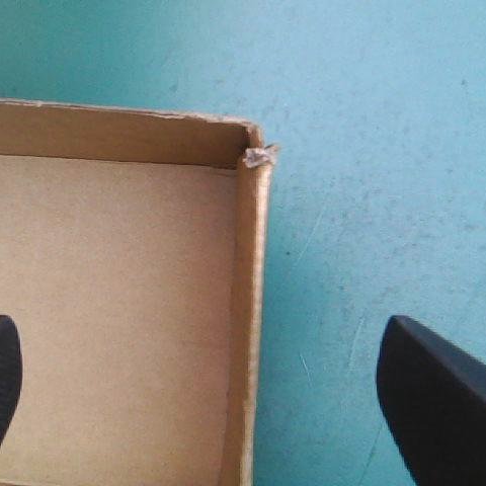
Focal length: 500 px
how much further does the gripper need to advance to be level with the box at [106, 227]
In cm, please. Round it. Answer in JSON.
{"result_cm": 15}

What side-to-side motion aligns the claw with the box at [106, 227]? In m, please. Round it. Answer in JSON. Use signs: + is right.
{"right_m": -0.05}

